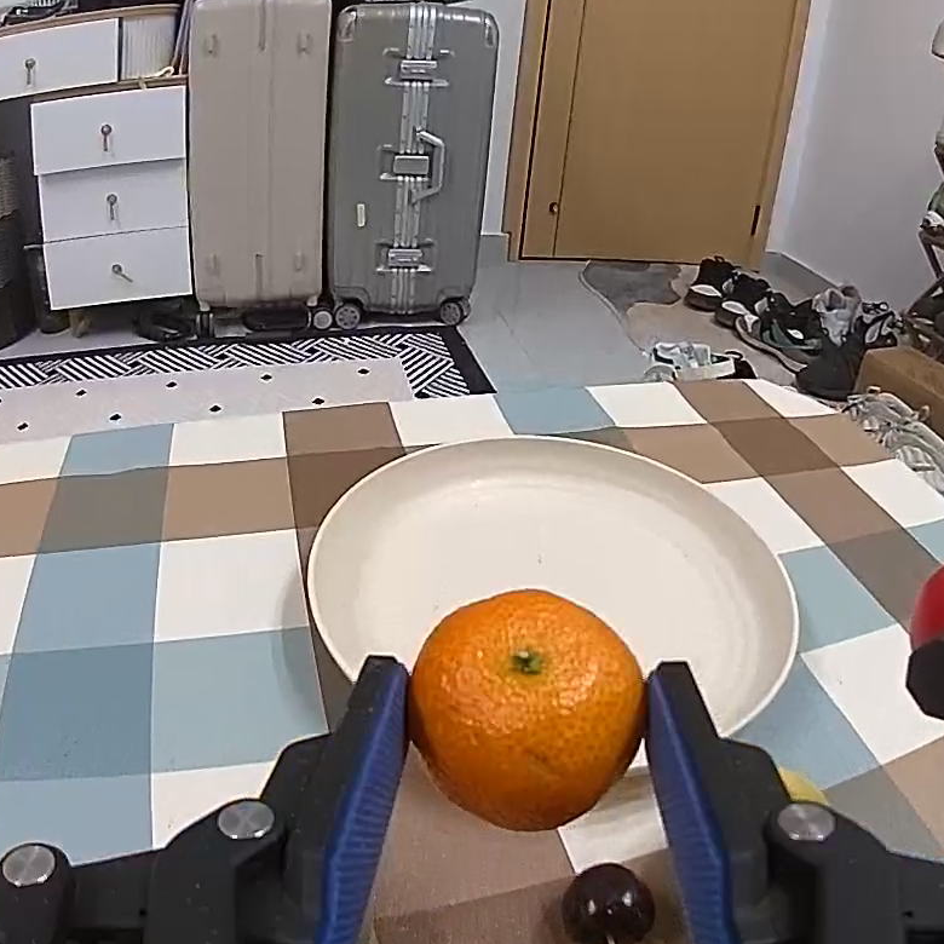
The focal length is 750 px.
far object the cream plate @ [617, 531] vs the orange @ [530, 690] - the cream plate
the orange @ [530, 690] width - 3.8 centimeters
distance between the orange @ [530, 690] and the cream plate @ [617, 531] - 25.0 centimeters
